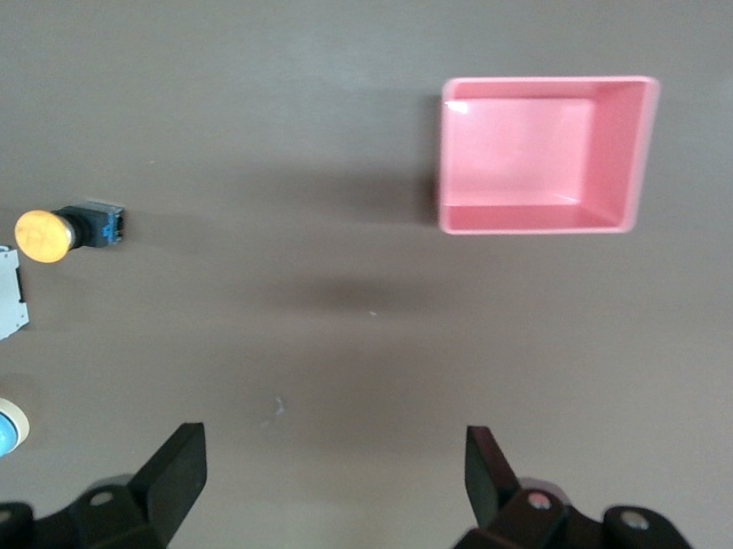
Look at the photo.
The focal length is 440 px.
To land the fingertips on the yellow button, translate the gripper 22.3 centimetres to the left, 7.0 centimetres up and 16.5 centimetres forward.
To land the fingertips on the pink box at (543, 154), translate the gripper 16.4 centimetres to the right, 13.9 centimetres up and 23.4 centimetres forward.
